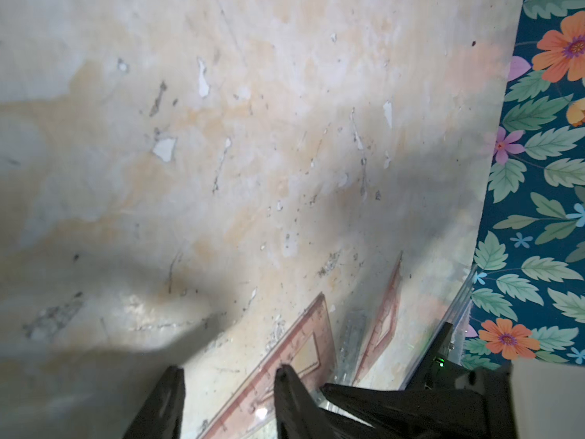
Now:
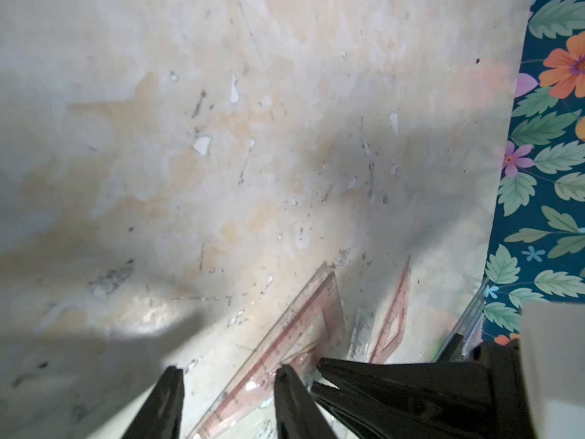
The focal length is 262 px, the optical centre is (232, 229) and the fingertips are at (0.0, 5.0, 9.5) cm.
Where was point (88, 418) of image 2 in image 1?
out of view
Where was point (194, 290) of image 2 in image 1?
[163, 317]
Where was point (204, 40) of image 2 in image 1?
[162, 18]
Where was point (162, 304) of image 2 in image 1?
[123, 338]
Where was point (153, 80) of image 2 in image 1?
[95, 71]
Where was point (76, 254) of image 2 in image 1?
[2, 294]
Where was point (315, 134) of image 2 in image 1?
[302, 130]
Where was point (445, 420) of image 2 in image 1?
out of view
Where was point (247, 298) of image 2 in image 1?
[226, 318]
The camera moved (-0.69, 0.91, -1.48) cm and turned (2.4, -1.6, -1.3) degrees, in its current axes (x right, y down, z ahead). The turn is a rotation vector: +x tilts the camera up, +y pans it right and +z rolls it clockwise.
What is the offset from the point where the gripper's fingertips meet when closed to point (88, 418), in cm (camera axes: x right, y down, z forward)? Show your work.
In image 1: out of view, so can't triangulate
Depth ≈ 8.7 cm
Right of the camera ≈ -4.8 cm
Down from the camera ≈ 5.9 cm
From the fingertips = (right, down, depth) − fingertips = (-4.8, 5.9, 8.7) − (0.0, 5.0, 9.5) = (-4.8, 0.9, -0.8) cm
Is that point where the fingertips would close? maybe
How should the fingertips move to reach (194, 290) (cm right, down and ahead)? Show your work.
In image 1: (163, 317)
Lens distortion: small
Without the rotation = (163, 317) rotated by (-2.4, 1.6, 1.3) degrees = (168, 327)
Shift in y = 327 − 290 = 37 px
Pixels from centre = 327 − 229 = 98 px
Depth = (focal length × move down − pixels from centre × move ahead) / shift = (262 × 0.91 − 98 × (-1.48)) / 37 = (238.42 − (-145.04)) / 37 = 383.46 / 37 = 10.4 cm
Right of the camera = (x − centre x) × depth / focal length = (194 − 232) × 10.4 / 262 = -1.5 cm
Down from the camera = (y − centre y) × depth / focal length = (290 − 229) × 10.4 / 262 = 2.4 cm
From the fingertips = (right, down, depth) − fingertips = (-1.5, 2.4, 10.4) − (0.0, 5.0, 9.5) = (-1.5, -2.6, 0.9) cm
Is that point where the fingertips would close? no
